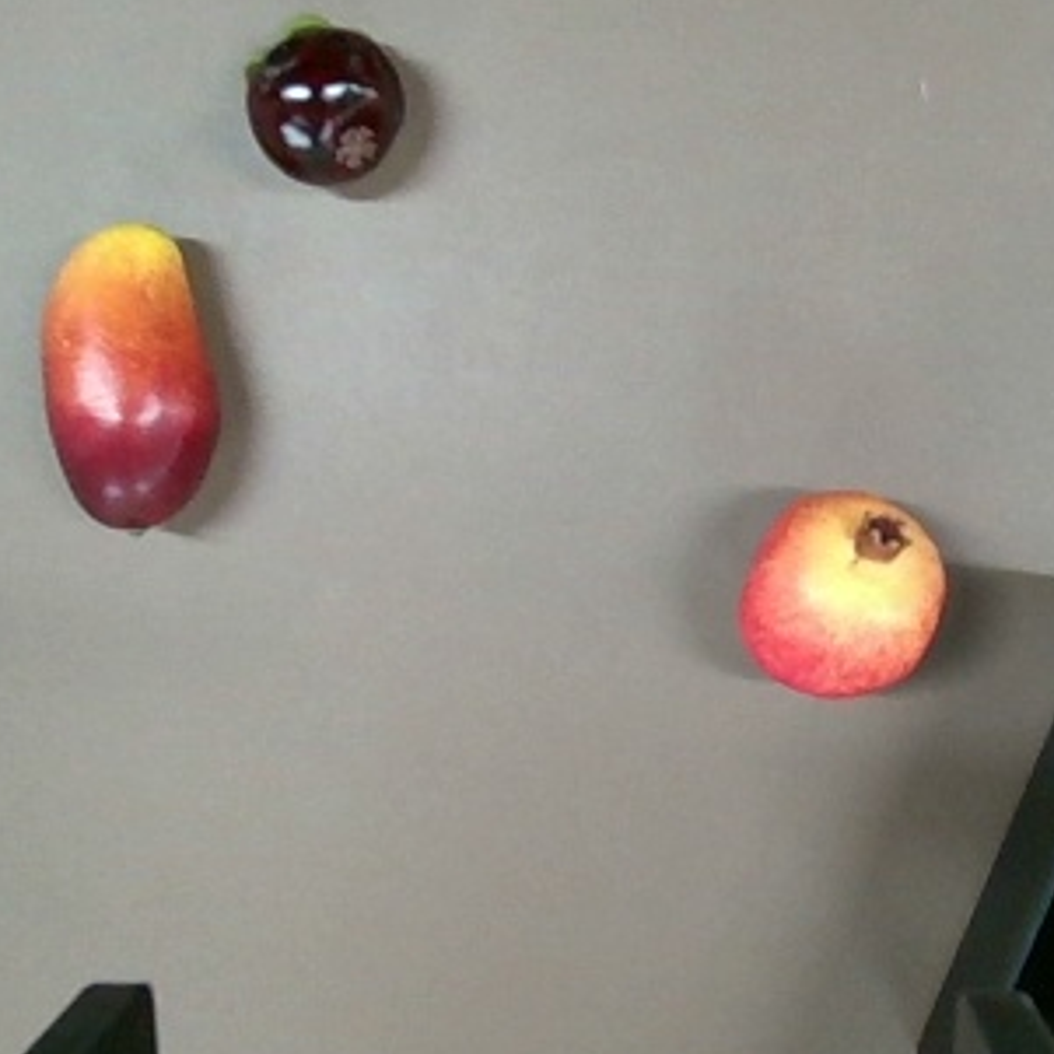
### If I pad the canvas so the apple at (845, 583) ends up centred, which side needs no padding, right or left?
left

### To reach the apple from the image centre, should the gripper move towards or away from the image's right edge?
towards

